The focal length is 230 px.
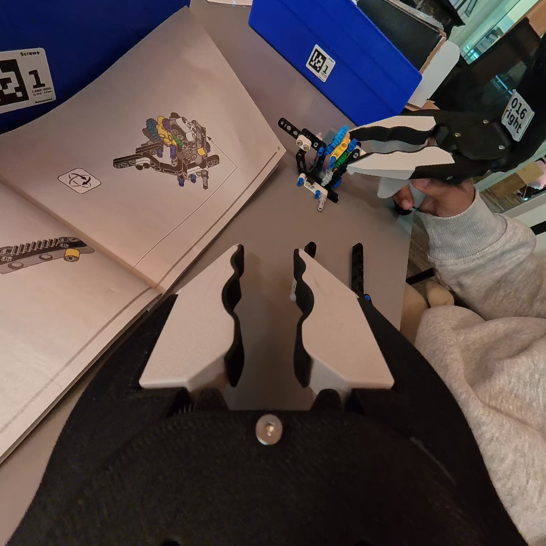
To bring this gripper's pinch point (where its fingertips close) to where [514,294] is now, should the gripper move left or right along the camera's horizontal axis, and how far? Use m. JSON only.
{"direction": "right", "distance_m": 0.336}

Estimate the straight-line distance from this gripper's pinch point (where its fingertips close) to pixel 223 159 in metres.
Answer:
0.10

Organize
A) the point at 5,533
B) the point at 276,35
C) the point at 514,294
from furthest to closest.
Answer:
the point at 276,35
the point at 514,294
the point at 5,533

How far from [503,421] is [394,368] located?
0.15 meters

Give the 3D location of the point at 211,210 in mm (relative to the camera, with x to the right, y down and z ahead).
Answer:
(-49, -50, 183)

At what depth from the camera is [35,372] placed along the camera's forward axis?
96 millimetres

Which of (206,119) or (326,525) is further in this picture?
(206,119)

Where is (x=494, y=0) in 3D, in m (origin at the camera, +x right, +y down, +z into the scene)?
(3.248, -3.996, 3.365)

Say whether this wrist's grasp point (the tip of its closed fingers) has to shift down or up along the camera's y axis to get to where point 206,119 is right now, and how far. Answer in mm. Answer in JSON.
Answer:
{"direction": "up", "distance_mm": 109}

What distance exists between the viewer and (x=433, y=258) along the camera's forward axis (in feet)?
1.18

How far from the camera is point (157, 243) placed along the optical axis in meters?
0.15

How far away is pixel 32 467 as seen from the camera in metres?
0.09

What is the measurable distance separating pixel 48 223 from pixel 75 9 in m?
0.12

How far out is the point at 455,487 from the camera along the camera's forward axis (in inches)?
1.68

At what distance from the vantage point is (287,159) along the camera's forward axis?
270 mm

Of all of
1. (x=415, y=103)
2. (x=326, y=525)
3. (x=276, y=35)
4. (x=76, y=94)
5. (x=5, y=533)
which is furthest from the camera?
(x=415, y=103)

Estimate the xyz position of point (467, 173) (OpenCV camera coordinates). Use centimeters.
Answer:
(19.1, -9.7, 22.4)

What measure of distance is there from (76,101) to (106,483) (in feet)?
0.70

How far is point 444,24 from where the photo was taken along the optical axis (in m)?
1.09

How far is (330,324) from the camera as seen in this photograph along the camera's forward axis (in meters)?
0.08

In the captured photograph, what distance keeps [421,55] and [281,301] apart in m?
0.45

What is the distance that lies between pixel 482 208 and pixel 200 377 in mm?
379

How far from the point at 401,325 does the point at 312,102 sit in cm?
35.9

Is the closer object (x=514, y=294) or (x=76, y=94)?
(x=76, y=94)

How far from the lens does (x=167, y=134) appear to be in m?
0.17

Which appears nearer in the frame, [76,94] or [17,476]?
[17,476]

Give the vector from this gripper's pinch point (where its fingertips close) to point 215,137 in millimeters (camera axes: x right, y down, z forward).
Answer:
(-47, -96, 35)
